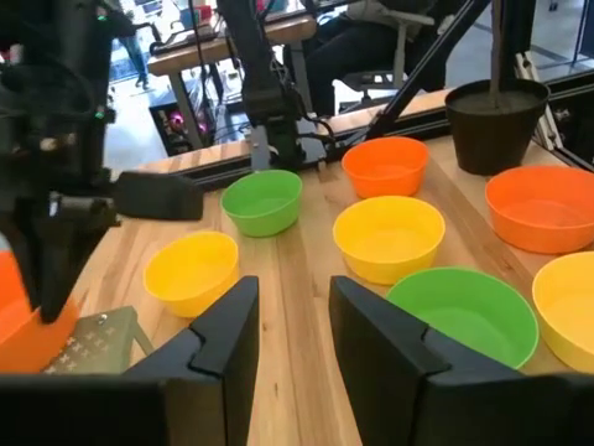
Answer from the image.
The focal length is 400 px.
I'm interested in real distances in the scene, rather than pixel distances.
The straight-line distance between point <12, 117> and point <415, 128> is 63.5 cm.
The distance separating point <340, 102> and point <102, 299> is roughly 231.7 cm.
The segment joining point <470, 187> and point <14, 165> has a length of 53.7 cm.
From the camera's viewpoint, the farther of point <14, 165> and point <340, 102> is point <340, 102>.
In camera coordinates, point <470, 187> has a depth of 57.0 cm.
